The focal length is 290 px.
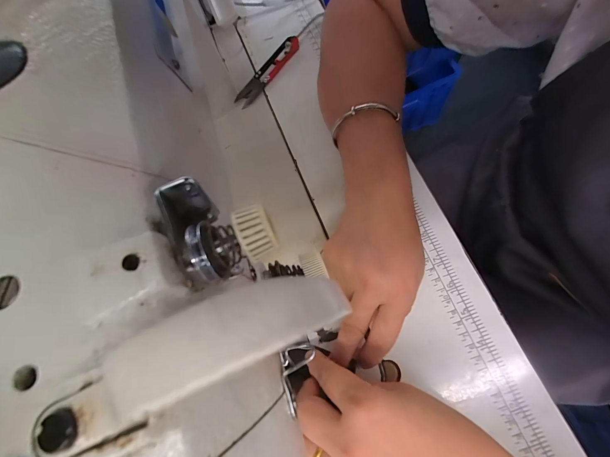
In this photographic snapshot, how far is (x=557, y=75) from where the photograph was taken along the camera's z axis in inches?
9.27

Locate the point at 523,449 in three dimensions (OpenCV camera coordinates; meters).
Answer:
(0.168, 0.171, 0.226)

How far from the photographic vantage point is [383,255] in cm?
22.0

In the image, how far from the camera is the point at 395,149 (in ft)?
0.814

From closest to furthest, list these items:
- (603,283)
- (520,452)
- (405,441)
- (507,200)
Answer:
(405,441), (520,452), (603,283), (507,200)

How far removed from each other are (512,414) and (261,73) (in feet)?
1.366

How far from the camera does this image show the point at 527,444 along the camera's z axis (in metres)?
0.227

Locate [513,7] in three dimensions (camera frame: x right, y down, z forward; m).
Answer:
(0.163, -0.174, 0.230)

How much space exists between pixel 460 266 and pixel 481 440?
0.139 m

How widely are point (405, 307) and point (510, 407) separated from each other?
4.98 inches

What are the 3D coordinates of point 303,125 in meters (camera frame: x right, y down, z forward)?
(-0.001, -0.129, 0.369)

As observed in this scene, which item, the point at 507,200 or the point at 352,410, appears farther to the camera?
the point at 507,200

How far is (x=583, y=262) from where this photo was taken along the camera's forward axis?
26.9cm

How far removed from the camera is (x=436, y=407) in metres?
0.184

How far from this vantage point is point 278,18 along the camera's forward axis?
1.260 feet

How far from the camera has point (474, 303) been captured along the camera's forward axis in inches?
10.27

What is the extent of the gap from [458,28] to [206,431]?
306mm

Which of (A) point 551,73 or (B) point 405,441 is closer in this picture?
(B) point 405,441

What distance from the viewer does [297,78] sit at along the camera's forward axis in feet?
1.158

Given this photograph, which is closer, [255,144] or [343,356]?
[343,356]

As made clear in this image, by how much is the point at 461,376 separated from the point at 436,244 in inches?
4.51

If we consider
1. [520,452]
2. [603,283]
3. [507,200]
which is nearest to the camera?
[520,452]

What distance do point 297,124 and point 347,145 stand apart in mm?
121
